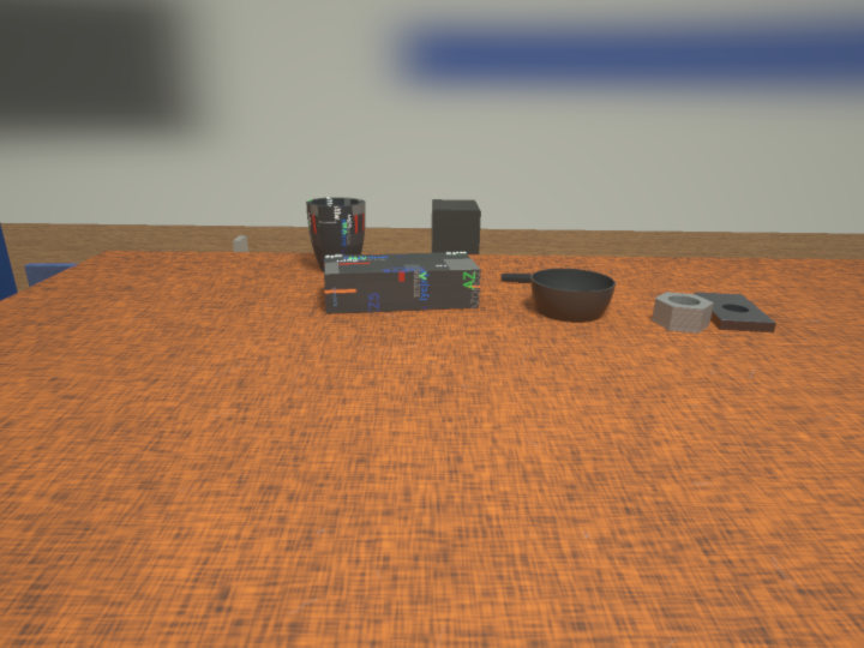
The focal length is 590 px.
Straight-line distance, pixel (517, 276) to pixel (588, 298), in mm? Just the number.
125
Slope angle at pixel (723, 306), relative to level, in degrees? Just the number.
9
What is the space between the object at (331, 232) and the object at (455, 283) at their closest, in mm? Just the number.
50
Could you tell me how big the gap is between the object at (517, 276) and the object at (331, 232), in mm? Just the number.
145
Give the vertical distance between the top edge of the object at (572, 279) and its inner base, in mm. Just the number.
22
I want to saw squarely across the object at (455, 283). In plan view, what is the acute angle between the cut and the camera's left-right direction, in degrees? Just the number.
80
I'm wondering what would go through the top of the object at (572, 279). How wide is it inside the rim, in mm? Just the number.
68
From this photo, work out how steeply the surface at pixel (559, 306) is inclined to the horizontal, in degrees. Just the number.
75
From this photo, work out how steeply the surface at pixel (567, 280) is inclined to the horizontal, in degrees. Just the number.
80
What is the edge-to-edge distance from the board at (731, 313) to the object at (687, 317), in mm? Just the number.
6
